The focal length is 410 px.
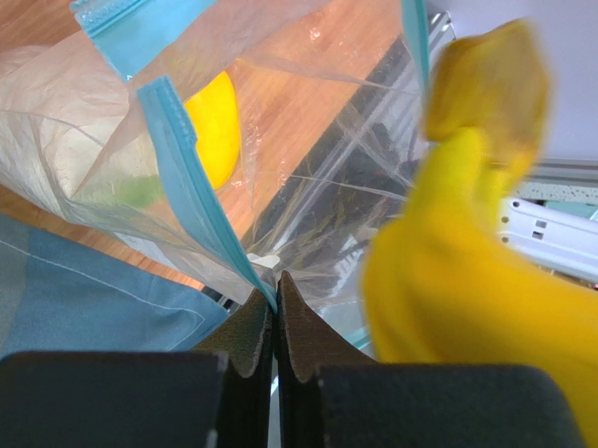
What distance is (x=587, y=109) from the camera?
23.64 inches

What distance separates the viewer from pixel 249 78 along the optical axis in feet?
1.275

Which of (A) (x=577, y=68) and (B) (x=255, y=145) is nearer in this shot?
(B) (x=255, y=145)

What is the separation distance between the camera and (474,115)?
109 mm

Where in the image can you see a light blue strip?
[187, 187]

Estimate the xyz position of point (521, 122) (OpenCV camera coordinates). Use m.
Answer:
(0.066, -0.030, 0.124)

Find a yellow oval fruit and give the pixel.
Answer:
(215, 126)

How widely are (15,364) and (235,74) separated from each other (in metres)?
0.378

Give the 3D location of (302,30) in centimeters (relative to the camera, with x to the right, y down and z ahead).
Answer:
(0.3, -20.4, 42.8)

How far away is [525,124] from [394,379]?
11.9 cm

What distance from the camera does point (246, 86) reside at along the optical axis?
38.7cm

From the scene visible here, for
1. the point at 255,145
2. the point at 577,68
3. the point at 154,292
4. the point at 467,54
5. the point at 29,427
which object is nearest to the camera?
the point at 29,427

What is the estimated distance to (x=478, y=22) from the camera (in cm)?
58.4

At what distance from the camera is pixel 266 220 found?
0.400m

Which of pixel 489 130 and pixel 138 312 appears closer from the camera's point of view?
pixel 489 130

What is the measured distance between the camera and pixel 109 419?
0.030 metres

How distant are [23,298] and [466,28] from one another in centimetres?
64.4

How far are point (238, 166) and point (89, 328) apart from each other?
8.06 inches

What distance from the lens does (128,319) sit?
26.1 cm
